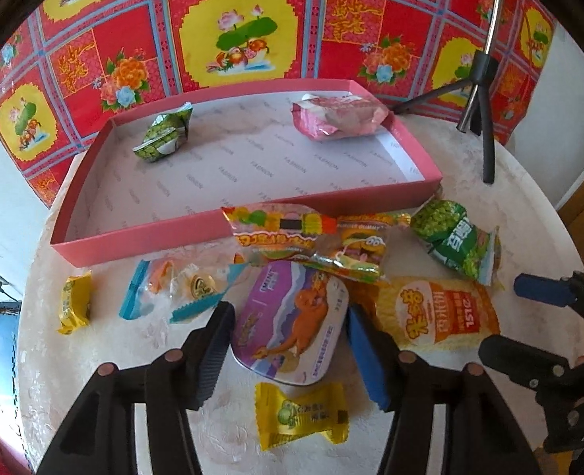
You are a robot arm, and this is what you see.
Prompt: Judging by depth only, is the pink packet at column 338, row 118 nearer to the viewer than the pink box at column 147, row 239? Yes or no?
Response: No

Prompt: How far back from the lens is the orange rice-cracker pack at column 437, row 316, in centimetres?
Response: I'd say 10.4 centimetres.

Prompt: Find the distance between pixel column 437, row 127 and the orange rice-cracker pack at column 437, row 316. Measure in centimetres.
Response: Best guess: 27.7 centimetres.

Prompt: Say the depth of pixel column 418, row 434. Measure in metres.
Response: 0.039 metres.

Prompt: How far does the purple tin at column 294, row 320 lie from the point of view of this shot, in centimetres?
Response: 10.4 centimetres, roughly.

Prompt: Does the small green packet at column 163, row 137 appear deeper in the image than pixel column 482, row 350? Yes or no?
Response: Yes

